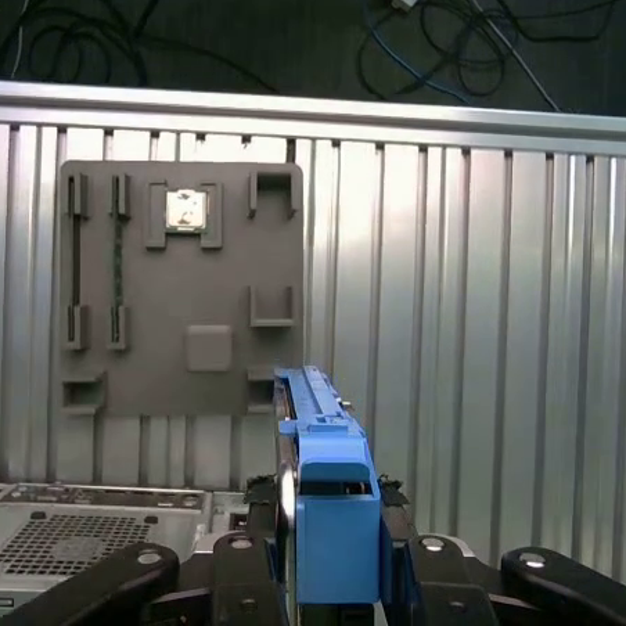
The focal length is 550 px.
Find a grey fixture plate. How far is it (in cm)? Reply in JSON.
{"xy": [212, 363], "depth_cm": 47.0}
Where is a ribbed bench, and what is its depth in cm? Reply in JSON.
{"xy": [502, 322], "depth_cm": 49.7}
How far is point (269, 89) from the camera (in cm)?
130.7
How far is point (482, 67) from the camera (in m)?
1.340
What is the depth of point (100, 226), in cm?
46.4
